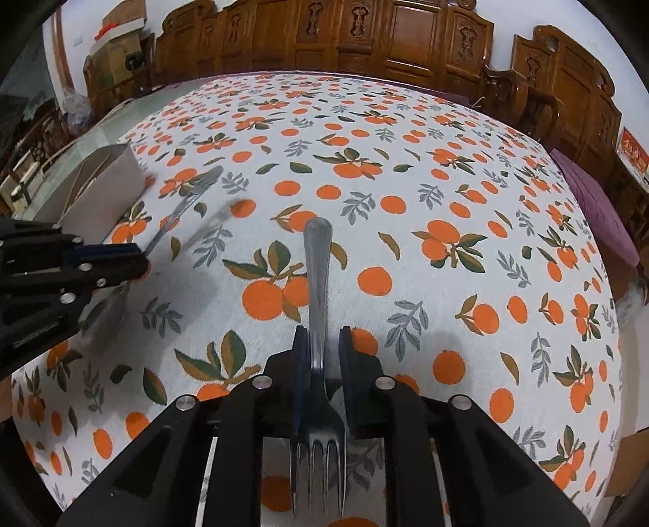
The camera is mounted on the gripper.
**What depth does the camera see the surface at (402, 221) at (inches)? Just the number.**
7.0

**Looking at this photo, what's the depth of the surface at (379, 88) (inches)? Just the number.**
15.3

**How far does the surface at (271, 422) lie from the point of view of this shot (inches)? Just the number.**
2.5

**Identify the one closer to the camera: the surface at (302, 161) or the surface at (260, 271).**
surface at (260, 271)

**Give the depth of the surface at (129, 339) relative to the camera. [inches] Just the number.**
4.9

**Give me the depth of the surface at (275, 272). [inches] Just the number.**
6.1

